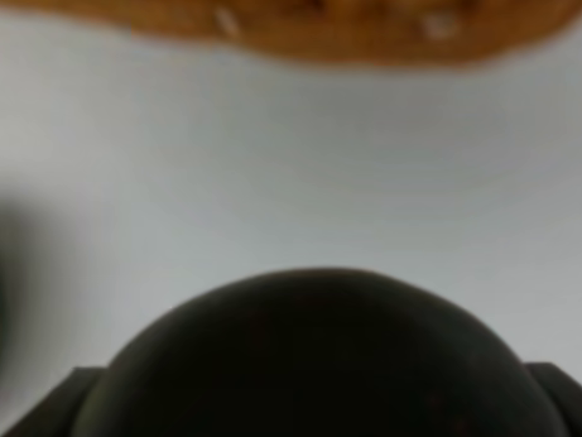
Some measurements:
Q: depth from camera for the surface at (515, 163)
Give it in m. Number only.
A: 0.206
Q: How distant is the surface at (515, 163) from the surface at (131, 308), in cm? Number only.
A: 11.5
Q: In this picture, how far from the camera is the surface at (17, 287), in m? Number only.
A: 0.219
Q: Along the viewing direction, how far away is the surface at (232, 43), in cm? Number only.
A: 19.9
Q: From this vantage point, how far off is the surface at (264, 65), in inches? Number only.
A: 7.9
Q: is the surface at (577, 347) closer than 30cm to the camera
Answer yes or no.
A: yes
